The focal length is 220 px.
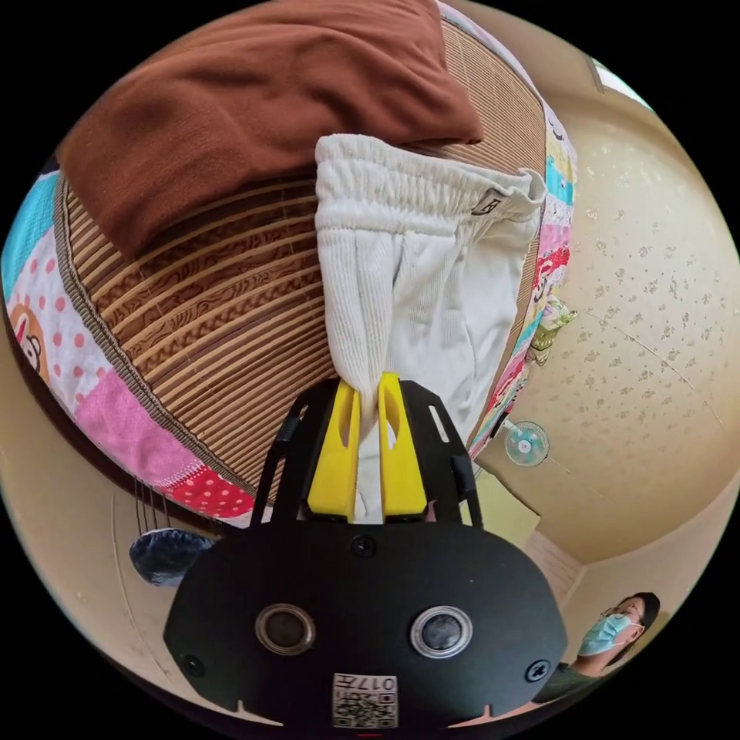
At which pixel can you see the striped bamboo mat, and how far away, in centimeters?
[209,308], 10.0 centimeters

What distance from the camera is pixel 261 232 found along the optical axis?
0.096 metres

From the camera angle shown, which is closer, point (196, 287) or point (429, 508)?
point (429, 508)

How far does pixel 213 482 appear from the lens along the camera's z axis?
15.3 cm

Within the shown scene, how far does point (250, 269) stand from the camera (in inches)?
4.11

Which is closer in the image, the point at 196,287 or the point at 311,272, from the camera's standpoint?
the point at 196,287

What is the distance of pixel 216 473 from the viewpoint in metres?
0.153

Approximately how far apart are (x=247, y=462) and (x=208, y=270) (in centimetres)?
15.9

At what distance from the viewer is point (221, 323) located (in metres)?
0.109

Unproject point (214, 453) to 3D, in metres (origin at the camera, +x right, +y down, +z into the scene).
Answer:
(-0.129, 0.061, 0.143)

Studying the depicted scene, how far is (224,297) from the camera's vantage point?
4.03 inches

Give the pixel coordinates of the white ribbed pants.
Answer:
(408, 261)

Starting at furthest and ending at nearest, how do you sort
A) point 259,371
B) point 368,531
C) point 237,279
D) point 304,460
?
point 259,371, point 237,279, point 304,460, point 368,531

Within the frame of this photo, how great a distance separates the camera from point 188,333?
9.7 centimetres

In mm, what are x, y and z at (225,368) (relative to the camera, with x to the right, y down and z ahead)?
(-97, -6, 124)

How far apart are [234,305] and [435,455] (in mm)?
131

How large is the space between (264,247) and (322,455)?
0.115 metres

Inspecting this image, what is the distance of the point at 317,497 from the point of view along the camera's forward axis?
0.064 m
